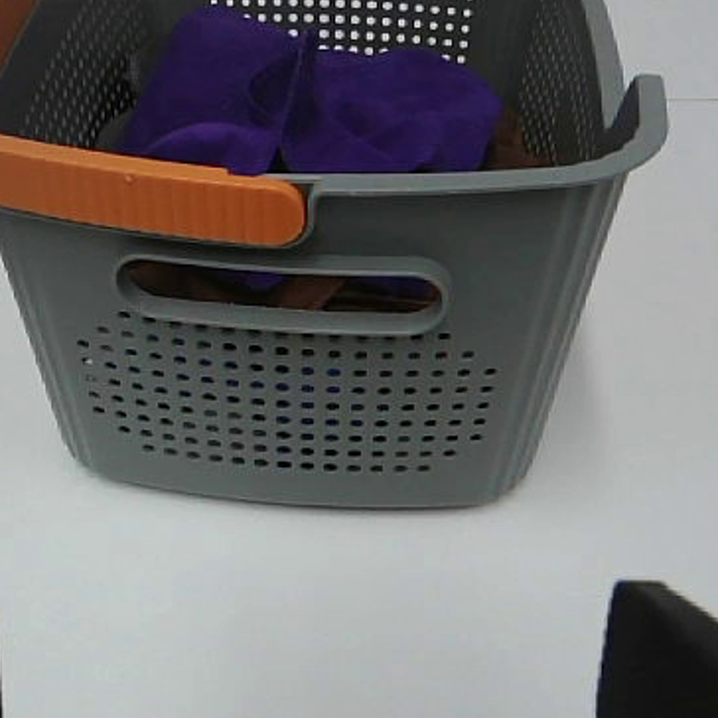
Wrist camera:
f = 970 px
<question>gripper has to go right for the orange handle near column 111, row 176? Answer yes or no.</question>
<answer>no</answer>
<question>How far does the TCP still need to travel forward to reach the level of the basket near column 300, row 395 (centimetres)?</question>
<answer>27.4 centimetres</answer>
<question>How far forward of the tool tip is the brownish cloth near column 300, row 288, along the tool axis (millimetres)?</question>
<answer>270 millimetres</answer>
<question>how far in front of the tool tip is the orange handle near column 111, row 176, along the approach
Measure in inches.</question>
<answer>8.9 inches</answer>
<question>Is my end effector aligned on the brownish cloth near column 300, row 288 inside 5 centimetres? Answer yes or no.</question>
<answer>yes</answer>
